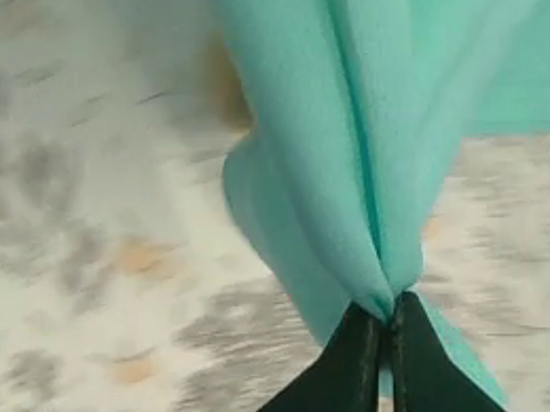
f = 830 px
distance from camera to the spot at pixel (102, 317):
11.9 inches
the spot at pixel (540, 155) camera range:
12.6 inches
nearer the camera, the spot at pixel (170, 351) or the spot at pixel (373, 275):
The spot at pixel (373, 275)
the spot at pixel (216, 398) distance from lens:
13.1 inches
